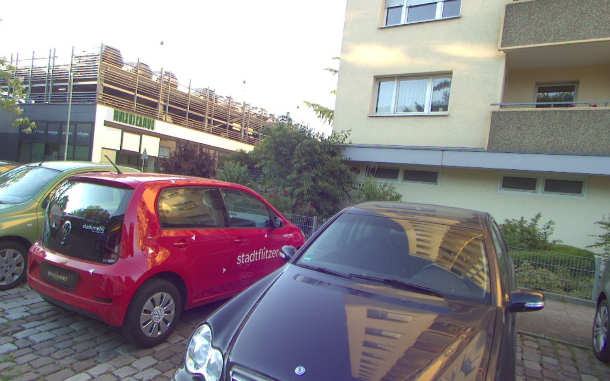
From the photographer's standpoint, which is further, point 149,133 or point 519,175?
point 149,133

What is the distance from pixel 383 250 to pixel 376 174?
949 centimetres

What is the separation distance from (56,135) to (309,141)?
24640mm

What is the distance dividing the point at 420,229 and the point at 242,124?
3845cm

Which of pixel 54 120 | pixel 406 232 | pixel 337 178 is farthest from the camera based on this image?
pixel 54 120

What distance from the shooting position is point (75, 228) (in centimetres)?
321

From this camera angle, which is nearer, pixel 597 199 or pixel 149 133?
pixel 597 199

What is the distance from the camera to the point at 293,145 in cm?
1276

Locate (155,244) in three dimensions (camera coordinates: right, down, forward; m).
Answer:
(-1.31, 0.45, 3.41)

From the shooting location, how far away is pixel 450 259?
4163mm

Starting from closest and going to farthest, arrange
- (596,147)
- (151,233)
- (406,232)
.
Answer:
(406,232), (151,233), (596,147)

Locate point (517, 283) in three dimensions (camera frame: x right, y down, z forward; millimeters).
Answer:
(1714, 731, 3334)

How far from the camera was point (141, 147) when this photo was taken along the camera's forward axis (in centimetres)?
3015

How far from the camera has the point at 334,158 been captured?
40.8 ft

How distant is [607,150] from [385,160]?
523cm

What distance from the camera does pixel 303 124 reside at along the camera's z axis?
12826 mm

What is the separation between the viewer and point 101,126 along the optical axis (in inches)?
1065

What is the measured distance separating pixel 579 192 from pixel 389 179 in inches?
192

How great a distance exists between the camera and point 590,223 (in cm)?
1038

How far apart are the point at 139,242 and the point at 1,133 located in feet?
123

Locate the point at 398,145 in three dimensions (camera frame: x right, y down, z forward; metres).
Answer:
(2.91, -1.34, 12.80)

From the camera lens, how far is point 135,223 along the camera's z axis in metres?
3.31

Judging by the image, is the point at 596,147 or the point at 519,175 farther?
the point at 519,175
